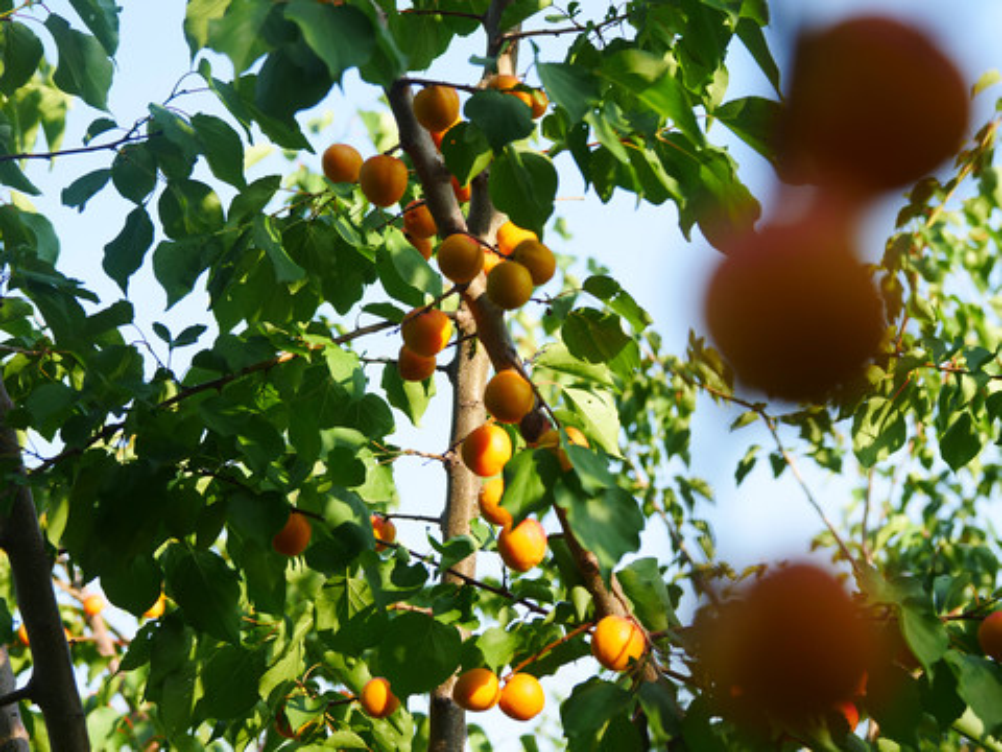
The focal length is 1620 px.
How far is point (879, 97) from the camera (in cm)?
33.2
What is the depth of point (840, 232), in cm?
33.2
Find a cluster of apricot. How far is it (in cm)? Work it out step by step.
Pixel: (852, 159)
Opposite edges: (765, 389), (898, 21)
Size in the image = √((898 − 765)² + (389 − 21)²) = 391 px
Actual size ≈ 8.1 cm
Distance = focal length × actual size ÷ size in the image = 1620 × 8.1 ÷ 391 = 33.6 cm
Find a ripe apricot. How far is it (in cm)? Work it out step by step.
Pixel: (794, 310)
Opposite edges: (767, 226), (825, 397)
Size in the image = √((825 − 767)² + (397 − 226)²) = 181 px
Actual size ≈ 3.8 cm
Distance = focal length × actual size ÷ size in the image = 1620 × 3.8 ÷ 181 = 34.0 cm
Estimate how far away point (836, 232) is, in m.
0.331
